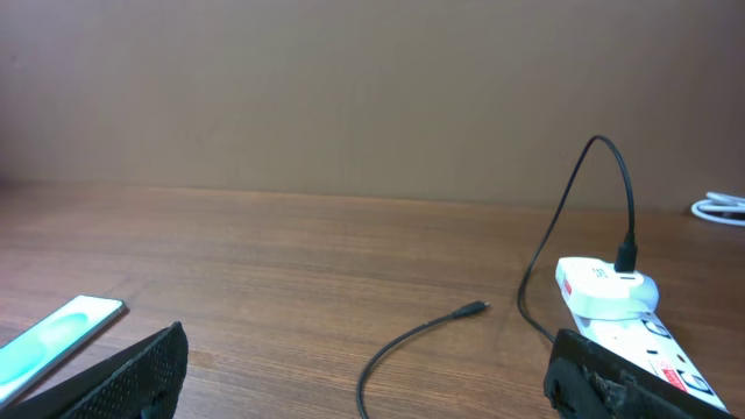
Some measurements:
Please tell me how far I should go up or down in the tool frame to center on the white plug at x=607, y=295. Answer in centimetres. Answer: down by 12.4 cm
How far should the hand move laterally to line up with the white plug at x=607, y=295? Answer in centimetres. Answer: right by 19.7 cm
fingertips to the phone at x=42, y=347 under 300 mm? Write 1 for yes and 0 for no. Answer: 0
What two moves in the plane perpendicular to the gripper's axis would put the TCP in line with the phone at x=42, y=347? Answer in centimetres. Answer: left by 30.7 cm, down by 19.3 cm
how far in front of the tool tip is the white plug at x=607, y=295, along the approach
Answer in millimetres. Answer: 183 mm
